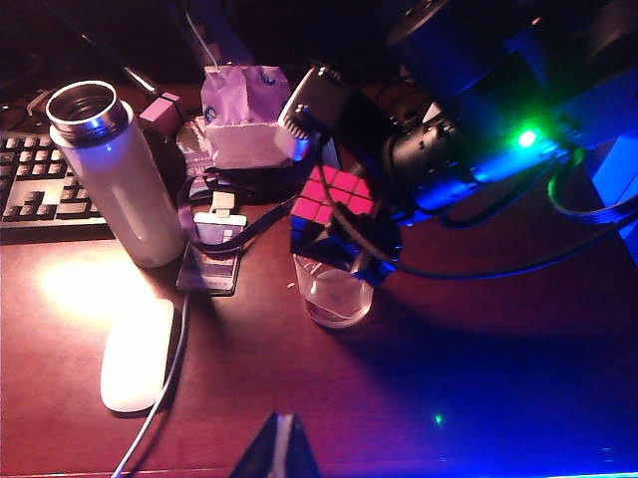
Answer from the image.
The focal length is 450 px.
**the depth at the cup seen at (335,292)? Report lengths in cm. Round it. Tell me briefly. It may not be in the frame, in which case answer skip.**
The camera is 41 cm from the cup seen at (335,292).

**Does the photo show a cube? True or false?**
True

